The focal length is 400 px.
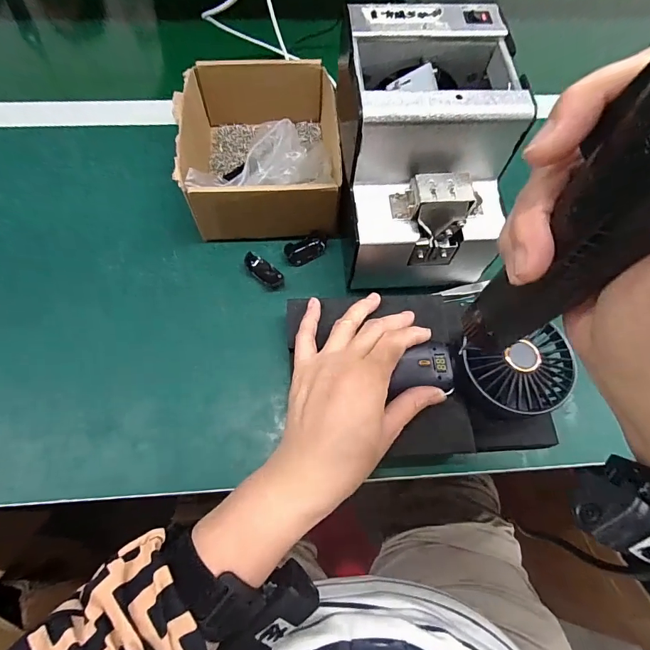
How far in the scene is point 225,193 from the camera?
0.364 metres

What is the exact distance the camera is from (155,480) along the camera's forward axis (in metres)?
0.320

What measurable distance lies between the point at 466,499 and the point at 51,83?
1512 mm

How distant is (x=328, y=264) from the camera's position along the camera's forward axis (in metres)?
0.407

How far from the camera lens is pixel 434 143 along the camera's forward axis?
328 millimetres

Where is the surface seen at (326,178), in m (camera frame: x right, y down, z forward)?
(0.001, -0.142, 0.397)

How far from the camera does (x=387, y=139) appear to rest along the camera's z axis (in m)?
0.330

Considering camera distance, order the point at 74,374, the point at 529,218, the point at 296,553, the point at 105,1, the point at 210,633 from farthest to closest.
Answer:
the point at 105,1
the point at 296,553
the point at 74,374
the point at 210,633
the point at 529,218

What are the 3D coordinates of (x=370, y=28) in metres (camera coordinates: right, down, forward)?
(0.034, -0.226, 0.318)

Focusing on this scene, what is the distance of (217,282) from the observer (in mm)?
399

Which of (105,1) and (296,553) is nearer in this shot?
(296,553)

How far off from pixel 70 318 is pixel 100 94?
128.9 centimetres

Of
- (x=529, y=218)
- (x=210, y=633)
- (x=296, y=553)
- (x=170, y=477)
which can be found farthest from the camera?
(x=296, y=553)

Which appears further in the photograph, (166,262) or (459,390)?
(166,262)

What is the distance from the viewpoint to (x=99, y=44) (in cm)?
126.6

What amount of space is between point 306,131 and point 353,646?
49.3 centimetres

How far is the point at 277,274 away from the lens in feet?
1.310

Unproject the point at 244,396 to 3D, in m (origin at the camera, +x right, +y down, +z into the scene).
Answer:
(-0.070, 0.063, 0.352)

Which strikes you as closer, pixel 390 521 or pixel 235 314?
pixel 235 314

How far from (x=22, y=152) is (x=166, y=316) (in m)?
0.275

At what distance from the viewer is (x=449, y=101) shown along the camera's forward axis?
0.956ft

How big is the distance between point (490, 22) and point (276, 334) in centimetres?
30.7

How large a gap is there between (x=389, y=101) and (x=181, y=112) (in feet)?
0.692
